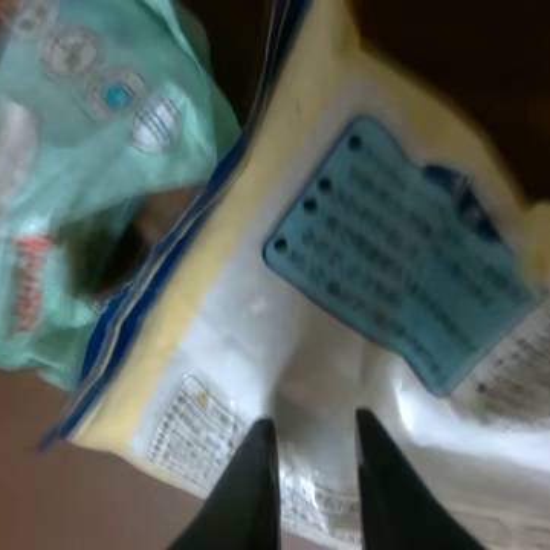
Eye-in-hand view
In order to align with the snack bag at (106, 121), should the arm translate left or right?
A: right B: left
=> B
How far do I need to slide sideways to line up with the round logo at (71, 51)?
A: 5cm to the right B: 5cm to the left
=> B
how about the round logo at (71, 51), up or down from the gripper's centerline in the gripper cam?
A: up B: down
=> A
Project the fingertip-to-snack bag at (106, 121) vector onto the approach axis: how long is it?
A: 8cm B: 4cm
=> B
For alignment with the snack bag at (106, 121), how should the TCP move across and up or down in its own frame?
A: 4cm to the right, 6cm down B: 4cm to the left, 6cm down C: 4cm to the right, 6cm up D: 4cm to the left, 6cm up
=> D
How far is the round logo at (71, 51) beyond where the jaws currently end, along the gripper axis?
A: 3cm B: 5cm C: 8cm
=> B
